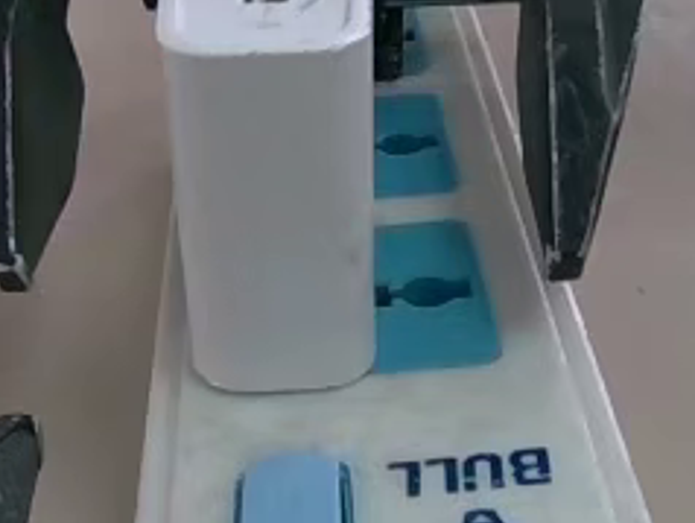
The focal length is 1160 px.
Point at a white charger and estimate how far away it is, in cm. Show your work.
Pixel: (267, 1)
Opposite edges: (174, 154), (373, 152)
Span in the image = sqrt((373 - 174)^2 + (154 - 152)^2) = 199 px
Actual span: about 2.3 cm
Distance from the camera = focal length * actual span / span in the image = 1160 * 2.3 / 199 = 13.4 cm
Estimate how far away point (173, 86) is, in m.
0.126
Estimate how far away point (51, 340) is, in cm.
21.1
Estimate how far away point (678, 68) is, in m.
0.266
